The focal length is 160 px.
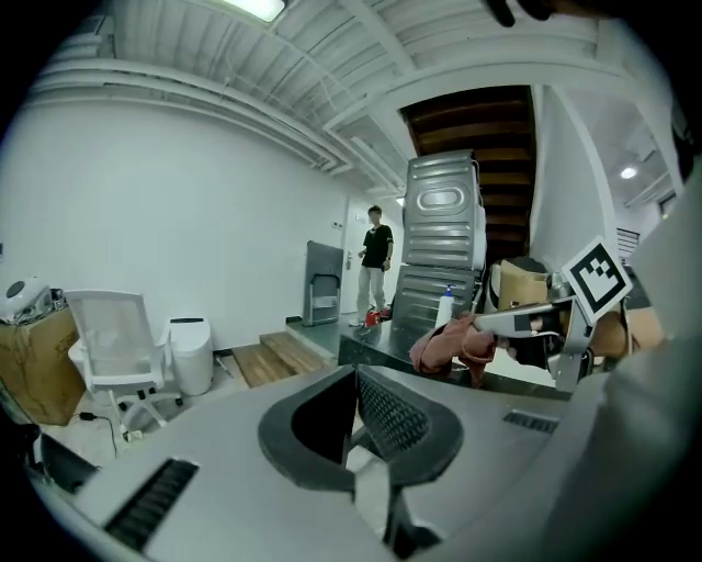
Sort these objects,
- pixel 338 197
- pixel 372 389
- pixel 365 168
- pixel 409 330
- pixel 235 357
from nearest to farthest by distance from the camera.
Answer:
pixel 372 389
pixel 409 330
pixel 235 357
pixel 365 168
pixel 338 197

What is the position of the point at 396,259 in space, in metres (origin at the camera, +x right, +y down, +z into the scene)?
(1.124, -0.623, 4.265)

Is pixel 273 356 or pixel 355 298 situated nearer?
pixel 273 356

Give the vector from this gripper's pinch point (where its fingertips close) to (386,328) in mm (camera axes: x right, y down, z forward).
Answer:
(119, 123, 512)

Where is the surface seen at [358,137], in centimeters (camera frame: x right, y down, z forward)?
(5.0, -168.9, 156.1)

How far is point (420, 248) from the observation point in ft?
3.51

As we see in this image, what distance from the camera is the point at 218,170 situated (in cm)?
122.8

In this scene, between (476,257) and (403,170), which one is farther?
(403,170)

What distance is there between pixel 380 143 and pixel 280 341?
2830 millimetres

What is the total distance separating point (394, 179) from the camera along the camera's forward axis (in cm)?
245.2

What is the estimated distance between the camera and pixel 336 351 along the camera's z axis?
1.53 meters

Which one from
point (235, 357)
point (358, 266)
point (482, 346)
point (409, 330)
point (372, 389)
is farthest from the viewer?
point (358, 266)

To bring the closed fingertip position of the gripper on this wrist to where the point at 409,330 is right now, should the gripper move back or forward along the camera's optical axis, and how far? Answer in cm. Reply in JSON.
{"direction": "forward", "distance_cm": 51.1}

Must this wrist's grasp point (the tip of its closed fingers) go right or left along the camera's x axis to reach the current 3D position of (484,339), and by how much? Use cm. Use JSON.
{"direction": "right", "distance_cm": 16.5}

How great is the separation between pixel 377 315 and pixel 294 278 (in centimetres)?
123.1

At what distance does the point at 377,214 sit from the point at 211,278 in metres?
2.26

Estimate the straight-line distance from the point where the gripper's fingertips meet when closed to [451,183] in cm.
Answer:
125.7

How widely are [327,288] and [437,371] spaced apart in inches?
84.84

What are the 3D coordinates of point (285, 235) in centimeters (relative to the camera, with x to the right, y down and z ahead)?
(-85.2, -60.0, 195.2)

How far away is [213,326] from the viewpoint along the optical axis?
1.41 meters

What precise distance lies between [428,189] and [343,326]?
1.94 m

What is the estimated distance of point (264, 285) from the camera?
182.2cm

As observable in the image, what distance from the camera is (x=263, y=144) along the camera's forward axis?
4.941 feet

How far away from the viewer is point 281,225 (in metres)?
1.89

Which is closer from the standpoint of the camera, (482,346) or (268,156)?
(482,346)

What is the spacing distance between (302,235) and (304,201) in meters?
0.48

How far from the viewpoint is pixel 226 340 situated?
151.9 cm
